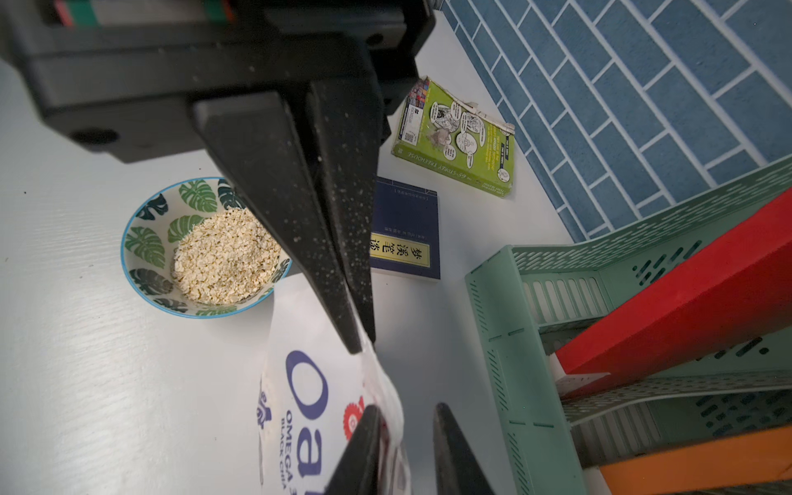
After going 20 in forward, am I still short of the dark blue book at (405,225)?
no
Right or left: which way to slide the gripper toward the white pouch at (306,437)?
left
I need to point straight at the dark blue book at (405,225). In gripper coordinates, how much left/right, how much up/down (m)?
right by 0.005 m; down by 0.045 m
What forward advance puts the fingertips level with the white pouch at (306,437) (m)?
0.022 m
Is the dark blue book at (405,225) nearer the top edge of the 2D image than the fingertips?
yes
